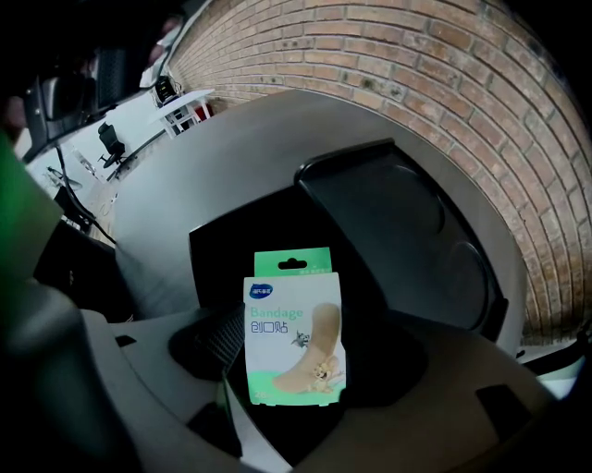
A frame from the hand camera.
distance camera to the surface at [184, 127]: 163.3 cm.
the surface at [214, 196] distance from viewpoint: 28.0 cm.
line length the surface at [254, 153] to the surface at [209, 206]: 18.2 cm.
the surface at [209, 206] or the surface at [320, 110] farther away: The surface at [320, 110].
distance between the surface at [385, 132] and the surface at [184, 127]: 292.1 cm.
